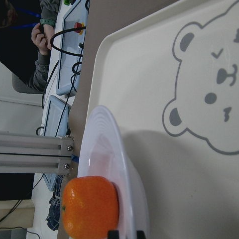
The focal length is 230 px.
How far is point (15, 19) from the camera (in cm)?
118.6
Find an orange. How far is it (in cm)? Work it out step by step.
Location: (90, 206)
Edge pixels: (62, 207), (119, 207)
Span in pixels = 119 - 62 = 57 px
Actual span ≈ 4.9 cm
Depth = focal length × actual span / span in pixels = 230 × 4.9 / 57 = 19.8 cm
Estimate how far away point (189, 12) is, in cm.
21.0
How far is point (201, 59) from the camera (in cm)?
19.2
